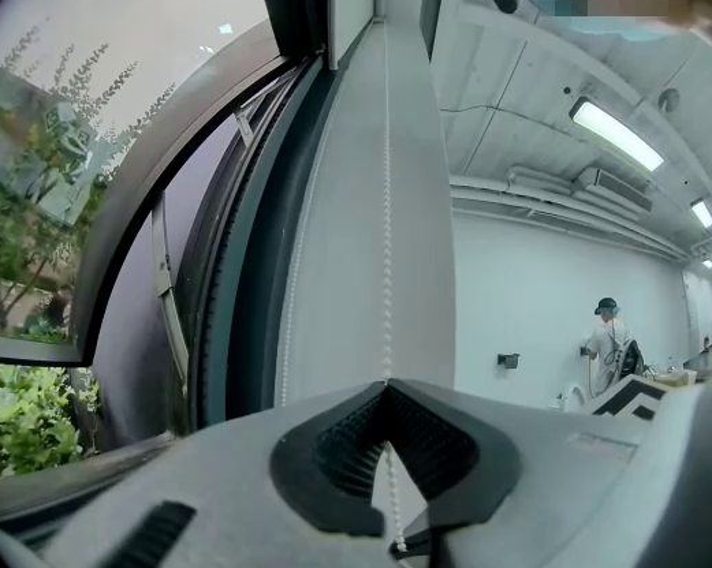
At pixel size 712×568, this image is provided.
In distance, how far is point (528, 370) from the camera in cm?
144.7

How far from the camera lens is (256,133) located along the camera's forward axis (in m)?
0.258

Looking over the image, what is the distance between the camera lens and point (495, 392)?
1.455m

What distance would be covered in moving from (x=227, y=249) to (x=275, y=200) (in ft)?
0.329

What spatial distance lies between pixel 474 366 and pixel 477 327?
353 millimetres

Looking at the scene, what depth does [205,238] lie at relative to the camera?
256 millimetres

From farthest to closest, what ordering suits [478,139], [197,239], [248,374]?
[478,139] → [197,239] → [248,374]

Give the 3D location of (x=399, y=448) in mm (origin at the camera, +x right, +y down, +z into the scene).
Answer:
(22, 89, 91)

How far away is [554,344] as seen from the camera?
145.5cm

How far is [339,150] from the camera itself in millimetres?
321

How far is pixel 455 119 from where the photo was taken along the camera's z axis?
121.6 centimetres

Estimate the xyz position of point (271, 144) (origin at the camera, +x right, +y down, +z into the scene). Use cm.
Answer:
(-12.0, -19.2, 24.6)

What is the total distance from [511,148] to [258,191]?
2076 millimetres

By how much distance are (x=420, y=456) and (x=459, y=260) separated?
195.4 centimetres

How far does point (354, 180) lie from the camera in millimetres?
303

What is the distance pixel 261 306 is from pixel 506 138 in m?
2.069

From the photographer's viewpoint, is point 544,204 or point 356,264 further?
point 544,204

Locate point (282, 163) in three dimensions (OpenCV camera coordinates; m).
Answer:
(-0.113, -0.181, 0.279)

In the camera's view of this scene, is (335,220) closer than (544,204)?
Yes

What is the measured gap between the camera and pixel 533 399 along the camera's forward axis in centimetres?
136.9

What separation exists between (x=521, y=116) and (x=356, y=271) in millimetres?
1892

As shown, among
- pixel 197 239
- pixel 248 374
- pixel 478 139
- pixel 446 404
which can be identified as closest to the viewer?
pixel 446 404

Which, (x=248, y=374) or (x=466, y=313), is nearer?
(x=248, y=374)
